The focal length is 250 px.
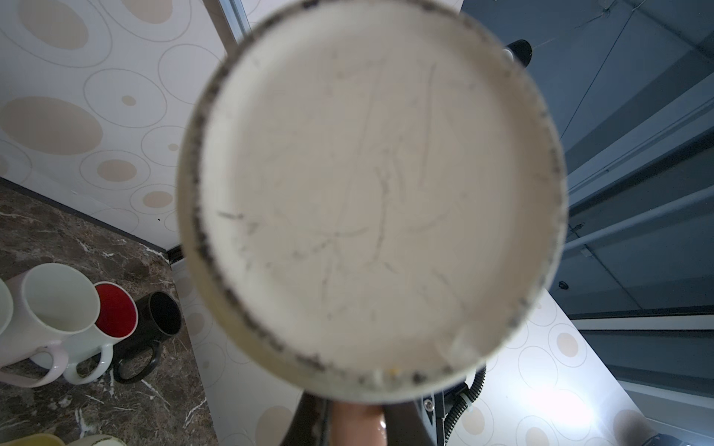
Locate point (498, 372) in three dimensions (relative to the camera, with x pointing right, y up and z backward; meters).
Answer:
(0.391, -0.375, -0.673)

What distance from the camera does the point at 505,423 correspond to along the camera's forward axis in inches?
24.93

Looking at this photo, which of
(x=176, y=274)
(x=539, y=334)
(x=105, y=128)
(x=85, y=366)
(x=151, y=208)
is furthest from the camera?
(x=176, y=274)

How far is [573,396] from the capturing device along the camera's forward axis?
25.79 inches

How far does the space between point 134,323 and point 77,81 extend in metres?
0.349

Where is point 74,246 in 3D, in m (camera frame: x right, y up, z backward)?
(-0.501, -0.038, -0.446)

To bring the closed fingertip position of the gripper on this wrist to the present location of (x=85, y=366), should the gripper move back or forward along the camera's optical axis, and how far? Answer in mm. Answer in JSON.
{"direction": "forward", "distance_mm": 280}

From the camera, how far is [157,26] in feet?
1.198

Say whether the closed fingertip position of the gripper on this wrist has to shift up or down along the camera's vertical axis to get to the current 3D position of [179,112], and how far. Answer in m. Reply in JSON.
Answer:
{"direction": "up", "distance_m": 0.249}

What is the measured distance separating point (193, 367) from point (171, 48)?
0.622m

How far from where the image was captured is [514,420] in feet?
2.086

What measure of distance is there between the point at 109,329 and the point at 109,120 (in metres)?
0.323

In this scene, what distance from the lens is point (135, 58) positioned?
382mm

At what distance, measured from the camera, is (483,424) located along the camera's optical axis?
0.633 meters

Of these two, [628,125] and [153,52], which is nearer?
[153,52]

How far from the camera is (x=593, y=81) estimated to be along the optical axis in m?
1.960

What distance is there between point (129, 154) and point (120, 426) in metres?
0.439

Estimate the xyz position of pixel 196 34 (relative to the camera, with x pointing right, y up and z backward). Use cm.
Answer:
(-24.9, 28.1, -39.5)

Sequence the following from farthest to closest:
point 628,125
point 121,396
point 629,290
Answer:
point 629,290
point 628,125
point 121,396

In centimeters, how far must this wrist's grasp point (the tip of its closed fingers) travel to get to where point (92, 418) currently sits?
49.3

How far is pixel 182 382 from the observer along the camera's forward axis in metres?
0.540

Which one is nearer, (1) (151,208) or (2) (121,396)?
(2) (121,396)

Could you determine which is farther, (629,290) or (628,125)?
(629,290)

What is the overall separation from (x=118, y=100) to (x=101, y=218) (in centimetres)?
29.2

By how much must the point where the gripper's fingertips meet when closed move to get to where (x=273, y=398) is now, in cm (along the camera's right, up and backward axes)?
(-21.1, -37.6, -56.0)

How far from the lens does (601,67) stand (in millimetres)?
1892

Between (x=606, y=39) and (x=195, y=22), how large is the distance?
2693mm
